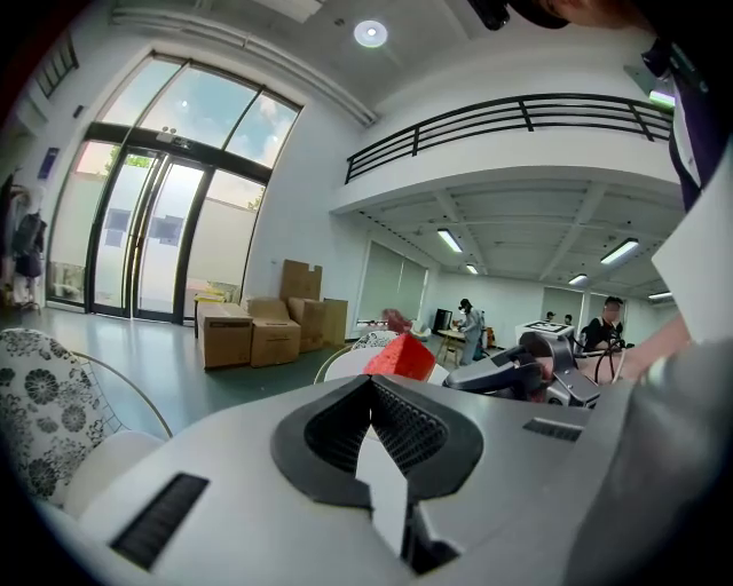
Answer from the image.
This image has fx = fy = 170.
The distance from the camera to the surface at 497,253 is 372.3 cm.
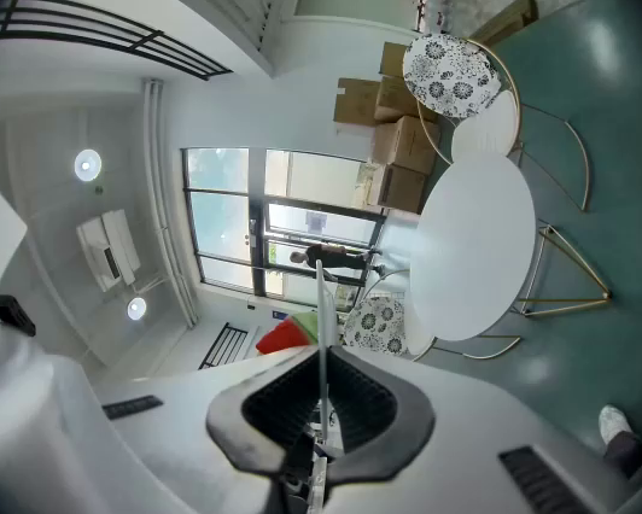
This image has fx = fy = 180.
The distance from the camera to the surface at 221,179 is 328.2 cm.
